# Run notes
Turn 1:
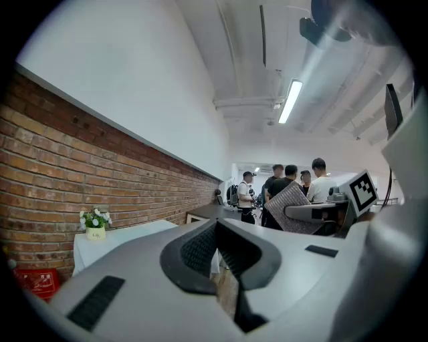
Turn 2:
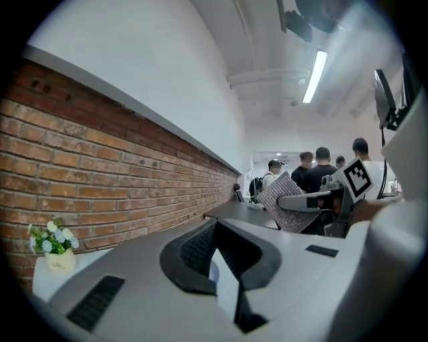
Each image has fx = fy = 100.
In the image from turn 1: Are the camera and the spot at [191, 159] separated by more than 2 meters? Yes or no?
No.
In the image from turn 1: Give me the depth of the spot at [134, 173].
0.66 meters or so.
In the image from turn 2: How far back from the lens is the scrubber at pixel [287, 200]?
Roughly 0.17 meters from the viewpoint.
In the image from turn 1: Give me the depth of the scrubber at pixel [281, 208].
It's roughly 0.19 meters from the lens.
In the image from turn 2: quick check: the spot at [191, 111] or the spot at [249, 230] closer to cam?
The closer one is the spot at [249, 230].
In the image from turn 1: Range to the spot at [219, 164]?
The camera is 2.38 meters from the spot at [219, 164].
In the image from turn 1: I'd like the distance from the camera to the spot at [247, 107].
About 1.76 meters from the camera.
